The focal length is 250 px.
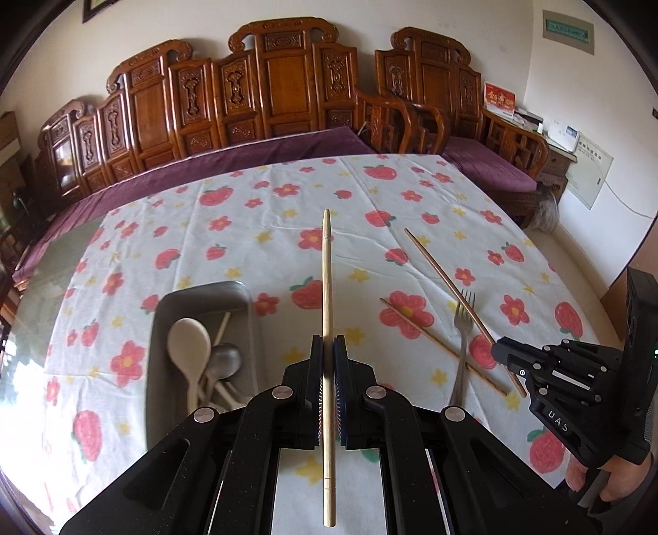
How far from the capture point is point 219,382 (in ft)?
0.774

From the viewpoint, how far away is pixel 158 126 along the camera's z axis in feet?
2.845

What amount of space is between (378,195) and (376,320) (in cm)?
29.0

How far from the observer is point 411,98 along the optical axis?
40.80 inches

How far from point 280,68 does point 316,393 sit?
1306 millimetres

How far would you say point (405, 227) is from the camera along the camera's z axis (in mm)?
415

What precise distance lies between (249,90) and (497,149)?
1357mm

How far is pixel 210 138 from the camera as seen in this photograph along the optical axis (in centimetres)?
98.9

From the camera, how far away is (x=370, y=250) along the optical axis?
14.92 inches

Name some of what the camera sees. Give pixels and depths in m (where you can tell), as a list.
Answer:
- metal fork (464,329): 0.286 m
- cream spoon (189,342): 0.243 m
- metal spoon (224,360): 0.257 m
- pale wooden chopstick (327,280): 0.153 m
- grey metal bin (243,313)

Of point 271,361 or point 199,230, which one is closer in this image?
point 271,361

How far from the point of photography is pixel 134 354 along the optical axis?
260mm

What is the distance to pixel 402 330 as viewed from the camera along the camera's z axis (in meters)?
0.292

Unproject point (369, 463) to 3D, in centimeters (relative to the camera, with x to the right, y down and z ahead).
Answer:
(3.9, 17.7, 19.5)

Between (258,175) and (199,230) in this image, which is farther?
(258,175)

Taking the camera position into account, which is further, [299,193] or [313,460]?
[299,193]

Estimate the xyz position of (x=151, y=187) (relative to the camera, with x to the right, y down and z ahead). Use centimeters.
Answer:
(-73.5, -38.2, 80.8)

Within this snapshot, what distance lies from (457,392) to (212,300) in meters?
0.306
